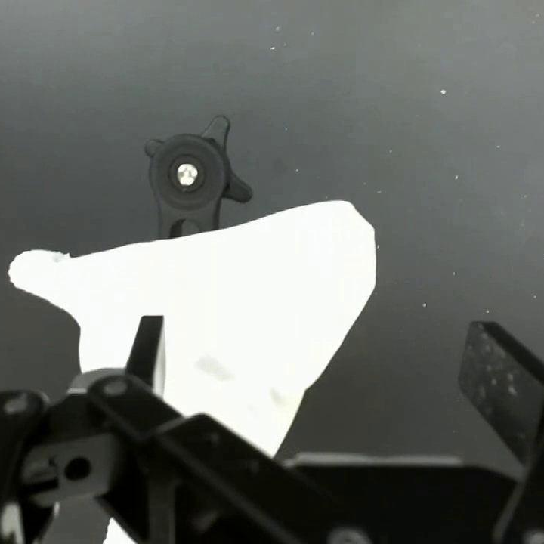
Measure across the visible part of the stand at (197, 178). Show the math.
Real size: about 6.1 cm
Endpoints: (153, 193), (231, 167)
Size in the image = sqrt((231 - 153)^2 + (193 - 167)^2) = 82 px
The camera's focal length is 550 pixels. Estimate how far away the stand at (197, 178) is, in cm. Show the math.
Distance from the camera = focal length * real size / size in the image = 550 * 6.1 / 82 = 40.9 cm
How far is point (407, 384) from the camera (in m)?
0.426
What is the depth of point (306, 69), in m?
0.390
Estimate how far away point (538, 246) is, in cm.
39.9
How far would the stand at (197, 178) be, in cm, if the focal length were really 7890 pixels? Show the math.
Distance from the camera = focal length * real size / size in the image = 7890 * 6.1 / 82 = 586.9 cm
